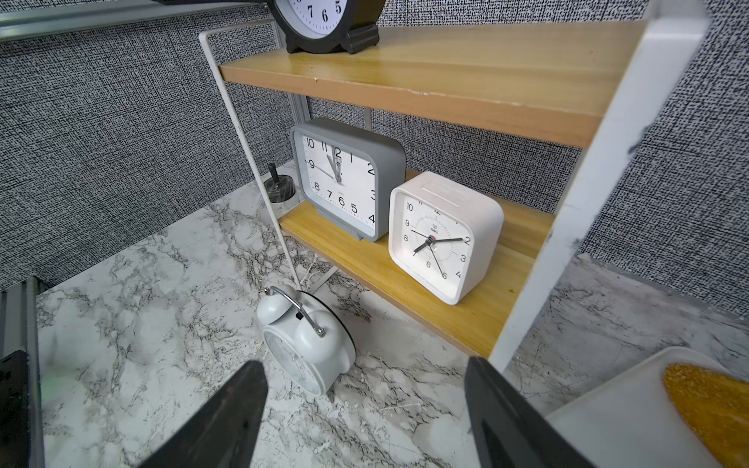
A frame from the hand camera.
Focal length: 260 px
### Turn the picture upside down. Is the small white square clock located at 441,239 now to the right or left of the white twin-bell clock located at 308,344?
left

### Sweeping your eyes across the image from right to left, which do you reach first, the white twin-bell clock located at 308,344 or the small white square clock located at 441,239?
the small white square clock

### With y growing downward, would a filter keeping objects whose y is smaller than the y of the white twin-bell clock located at 308,344 keep the grey-blue clock located at 345,178?
yes

